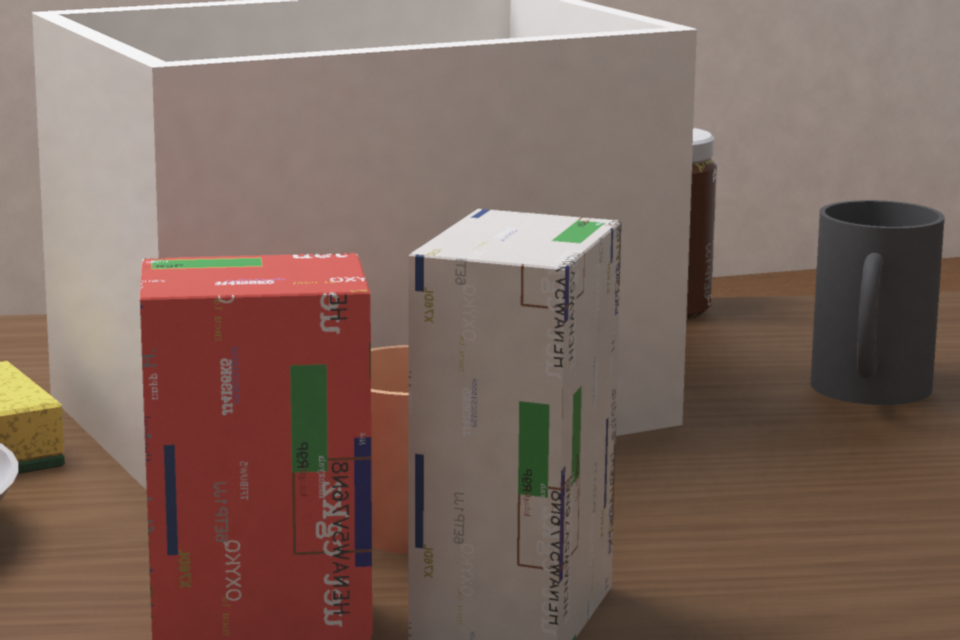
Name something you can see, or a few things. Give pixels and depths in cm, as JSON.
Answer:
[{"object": "box", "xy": [512, 426], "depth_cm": 86.8}]

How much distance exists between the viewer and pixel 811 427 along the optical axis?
118.8 centimetres

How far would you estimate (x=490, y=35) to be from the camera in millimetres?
1289

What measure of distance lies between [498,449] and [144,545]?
0.737ft

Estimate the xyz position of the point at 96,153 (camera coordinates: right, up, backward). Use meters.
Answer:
(-0.195, 0.085, -1.092)

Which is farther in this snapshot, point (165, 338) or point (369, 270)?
point (369, 270)

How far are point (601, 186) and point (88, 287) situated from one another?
0.906 feet

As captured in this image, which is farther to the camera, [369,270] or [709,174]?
[709,174]

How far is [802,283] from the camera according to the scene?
4.140m

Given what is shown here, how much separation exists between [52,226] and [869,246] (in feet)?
1.493

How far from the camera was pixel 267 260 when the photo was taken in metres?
0.894

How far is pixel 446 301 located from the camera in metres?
0.863

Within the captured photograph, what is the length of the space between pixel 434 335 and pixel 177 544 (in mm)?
134

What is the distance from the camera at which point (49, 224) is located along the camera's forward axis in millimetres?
1188

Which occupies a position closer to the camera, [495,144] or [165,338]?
[165,338]

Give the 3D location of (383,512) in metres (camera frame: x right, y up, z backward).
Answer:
(-0.045, -0.090, -1.001)

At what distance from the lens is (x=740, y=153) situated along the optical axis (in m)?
4.128

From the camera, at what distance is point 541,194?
111.1cm
